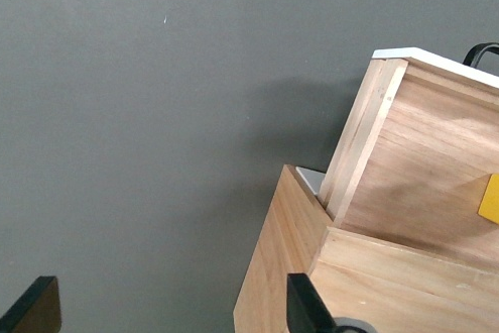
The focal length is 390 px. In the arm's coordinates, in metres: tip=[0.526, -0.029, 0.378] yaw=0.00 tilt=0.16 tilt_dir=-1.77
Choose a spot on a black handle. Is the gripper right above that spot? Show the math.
Black handle: at (495, 47)
Where the gripper would land: (200, 130)
Gap right in the image ≈ 0.286 m
Gap up in the image ≈ 0.102 m
Image right, in the arm's axes = (cos(yaw), sin(yaw)) = (cos(0.00), sin(0.00)) = (1.000, 0.000)
Image up, in the arm's axes = (-sin(yaw), cos(yaw)) = (0.000, 1.000)
Move = gap right × image right + gap up × image up = 0.286 × (1.000, 0.000) + 0.102 × (0.000, 1.000) = (0.286, 0.102) m
Target = tip + move = (0.526, -0.029) + (0.286, 0.102) = (0.812, 0.073) m
Length of the move = √(0.286² + 0.102²) = 0.304 m
Lined up (within 0.02 m)? 0.304 ≥ 0.02, so no
